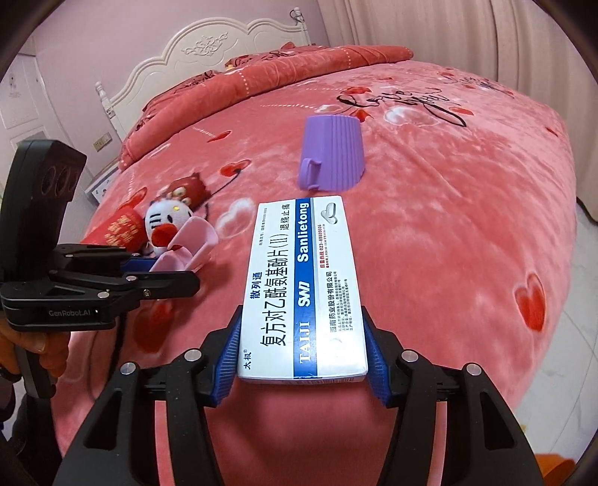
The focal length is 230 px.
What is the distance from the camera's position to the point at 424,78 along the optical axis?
0.531 m

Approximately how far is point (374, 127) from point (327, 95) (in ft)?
0.969

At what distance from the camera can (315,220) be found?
13.6cm

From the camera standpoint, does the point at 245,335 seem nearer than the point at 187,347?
Yes

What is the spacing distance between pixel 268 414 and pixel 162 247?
134mm

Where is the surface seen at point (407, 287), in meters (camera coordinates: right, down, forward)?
(0.067, 0.020, 0.129)

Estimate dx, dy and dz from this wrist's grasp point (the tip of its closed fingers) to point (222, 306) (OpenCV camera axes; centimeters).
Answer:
(-5.2, 0.0, 2.0)

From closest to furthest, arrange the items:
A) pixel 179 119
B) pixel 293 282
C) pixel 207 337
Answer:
pixel 207 337 → pixel 293 282 → pixel 179 119

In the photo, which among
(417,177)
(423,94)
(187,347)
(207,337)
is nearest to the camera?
(207,337)

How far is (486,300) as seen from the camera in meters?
0.109

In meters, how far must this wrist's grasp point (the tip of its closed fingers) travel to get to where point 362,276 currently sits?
0.046

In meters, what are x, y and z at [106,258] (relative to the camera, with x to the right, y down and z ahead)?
(-0.153, 0.004, 0.138)

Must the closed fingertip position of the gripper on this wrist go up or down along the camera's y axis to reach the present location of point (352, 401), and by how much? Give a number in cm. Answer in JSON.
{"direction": "down", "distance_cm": 3.9}

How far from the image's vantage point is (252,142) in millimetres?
346

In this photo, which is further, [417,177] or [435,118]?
[435,118]

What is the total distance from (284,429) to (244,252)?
0.423 feet

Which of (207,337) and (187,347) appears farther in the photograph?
(187,347)

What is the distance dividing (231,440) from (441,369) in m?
0.111

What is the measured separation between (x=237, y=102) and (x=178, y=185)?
68.5cm

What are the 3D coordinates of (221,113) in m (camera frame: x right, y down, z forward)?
(-0.262, -0.481, 0.656)

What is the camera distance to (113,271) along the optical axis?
0.144 m

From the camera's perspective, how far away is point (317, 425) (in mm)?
93

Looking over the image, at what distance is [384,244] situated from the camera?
151 mm

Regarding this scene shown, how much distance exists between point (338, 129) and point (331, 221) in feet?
0.357

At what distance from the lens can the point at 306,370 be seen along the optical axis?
85 millimetres

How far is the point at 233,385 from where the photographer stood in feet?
0.369

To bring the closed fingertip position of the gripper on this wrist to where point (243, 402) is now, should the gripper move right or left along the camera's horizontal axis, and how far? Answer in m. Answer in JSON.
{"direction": "left", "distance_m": 0.031}
